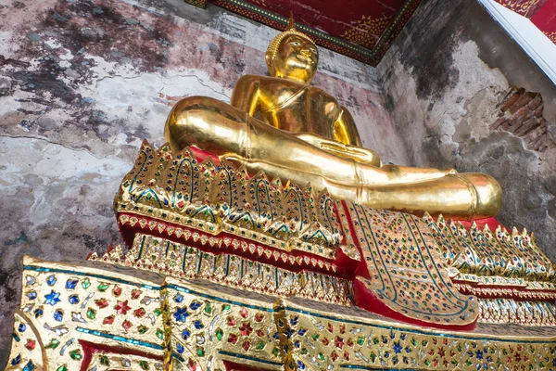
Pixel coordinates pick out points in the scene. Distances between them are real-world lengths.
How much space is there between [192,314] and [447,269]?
81 cm

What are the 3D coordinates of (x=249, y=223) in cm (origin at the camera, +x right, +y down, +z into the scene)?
(-7, 10, 103)

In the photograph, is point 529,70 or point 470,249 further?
point 529,70

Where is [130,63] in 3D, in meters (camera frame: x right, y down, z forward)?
(-0.87, -0.71, 2.35)

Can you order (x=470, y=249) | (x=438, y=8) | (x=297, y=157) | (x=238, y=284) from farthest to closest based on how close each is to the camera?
(x=438, y=8) → (x=297, y=157) → (x=470, y=249) → (x=238, y=284)

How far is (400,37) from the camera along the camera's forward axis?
3.52 meters

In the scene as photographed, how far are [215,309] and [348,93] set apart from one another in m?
2.83

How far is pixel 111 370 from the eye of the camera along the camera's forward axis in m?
0.64

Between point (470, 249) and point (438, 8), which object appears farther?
point (438, 8)

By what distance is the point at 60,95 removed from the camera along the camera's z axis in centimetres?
199

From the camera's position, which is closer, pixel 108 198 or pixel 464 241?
pixel 464 241

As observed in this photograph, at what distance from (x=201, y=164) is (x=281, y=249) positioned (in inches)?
14.1

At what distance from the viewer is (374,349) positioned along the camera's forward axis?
80 centimetres

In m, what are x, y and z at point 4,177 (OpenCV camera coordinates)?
(-1.07, -0.03, 1.57)

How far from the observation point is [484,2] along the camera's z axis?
267 cm

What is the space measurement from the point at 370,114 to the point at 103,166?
84.2 inches

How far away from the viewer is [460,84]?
9.00 feet

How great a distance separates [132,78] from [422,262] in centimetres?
187

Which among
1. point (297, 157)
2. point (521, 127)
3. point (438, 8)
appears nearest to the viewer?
point (297, 157)

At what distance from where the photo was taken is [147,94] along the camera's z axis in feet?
7.39

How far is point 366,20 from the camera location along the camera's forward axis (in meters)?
3.49

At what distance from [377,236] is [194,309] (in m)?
0.67

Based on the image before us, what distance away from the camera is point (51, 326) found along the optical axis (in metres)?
0.62
